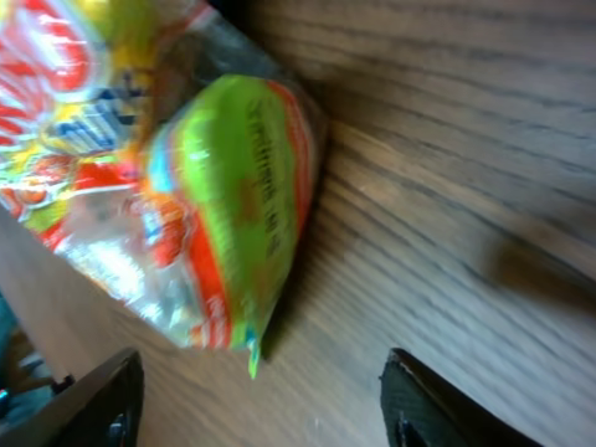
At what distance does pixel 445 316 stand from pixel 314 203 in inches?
2.08

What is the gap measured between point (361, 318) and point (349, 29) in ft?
0.295

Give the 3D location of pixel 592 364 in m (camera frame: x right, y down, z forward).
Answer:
(0.068, 0.033, 0.100)

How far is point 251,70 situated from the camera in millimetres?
121

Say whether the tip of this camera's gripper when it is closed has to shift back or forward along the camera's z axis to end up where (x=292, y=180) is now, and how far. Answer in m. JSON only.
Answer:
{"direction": "forward", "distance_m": 0.023}

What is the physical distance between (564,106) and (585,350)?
2.23 inches

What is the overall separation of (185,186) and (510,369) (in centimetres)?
9.9

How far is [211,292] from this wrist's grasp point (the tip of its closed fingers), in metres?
0.033

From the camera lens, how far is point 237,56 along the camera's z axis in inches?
4.70

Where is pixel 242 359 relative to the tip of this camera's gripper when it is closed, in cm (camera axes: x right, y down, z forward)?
(-1.7, 3.0, 9.3)

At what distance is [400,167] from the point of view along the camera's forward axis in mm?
116

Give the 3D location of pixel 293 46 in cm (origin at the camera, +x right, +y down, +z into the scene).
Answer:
(-0.2, -5.6, 12.7)

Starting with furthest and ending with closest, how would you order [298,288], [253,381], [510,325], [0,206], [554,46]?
[0,206] > [253,381] > [298,288] > [510,325] > [554,46]

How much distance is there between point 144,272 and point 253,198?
45 millimetres

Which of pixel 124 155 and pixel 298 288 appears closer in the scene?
pixel 124 155

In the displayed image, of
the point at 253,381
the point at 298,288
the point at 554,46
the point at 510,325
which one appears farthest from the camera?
the point at 253,381

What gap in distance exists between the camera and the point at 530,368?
0.356ft

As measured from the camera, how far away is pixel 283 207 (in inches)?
4.67

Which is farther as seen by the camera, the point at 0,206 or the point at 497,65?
the point at 0,206

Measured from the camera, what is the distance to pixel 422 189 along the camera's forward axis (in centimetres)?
11.4

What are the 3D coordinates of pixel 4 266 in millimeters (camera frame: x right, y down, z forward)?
(-364, 53, 465)

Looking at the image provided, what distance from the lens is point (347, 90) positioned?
0.393 feet

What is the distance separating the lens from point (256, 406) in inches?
7.56

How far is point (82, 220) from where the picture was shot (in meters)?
0.127

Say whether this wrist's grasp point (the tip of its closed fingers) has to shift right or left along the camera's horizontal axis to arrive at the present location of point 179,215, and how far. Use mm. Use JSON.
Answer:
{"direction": "left", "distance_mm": 24}

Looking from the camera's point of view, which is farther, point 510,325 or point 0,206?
point 0,206

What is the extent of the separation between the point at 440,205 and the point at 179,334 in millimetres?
90
